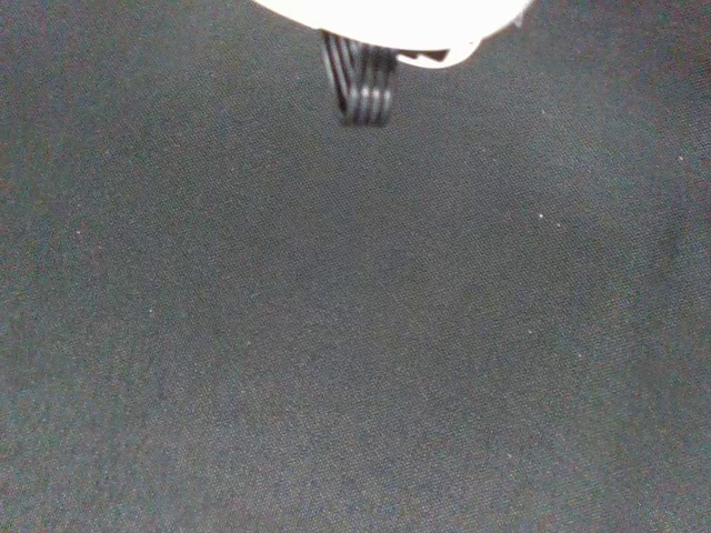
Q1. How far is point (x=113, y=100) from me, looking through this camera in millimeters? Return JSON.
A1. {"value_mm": 198}

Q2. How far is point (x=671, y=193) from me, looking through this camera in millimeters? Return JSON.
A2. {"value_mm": 196}

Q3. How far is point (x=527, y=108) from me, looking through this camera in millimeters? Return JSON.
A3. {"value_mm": 198}

